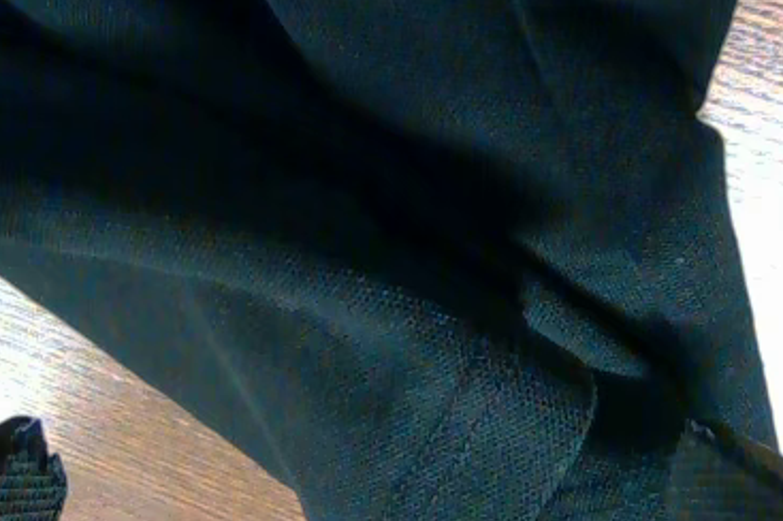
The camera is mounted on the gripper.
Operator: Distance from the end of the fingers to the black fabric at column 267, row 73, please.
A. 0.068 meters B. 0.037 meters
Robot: A
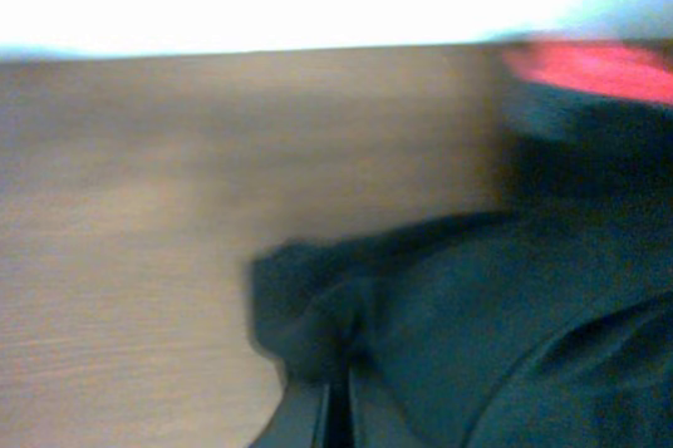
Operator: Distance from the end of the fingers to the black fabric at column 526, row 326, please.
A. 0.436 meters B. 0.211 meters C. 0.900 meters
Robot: B
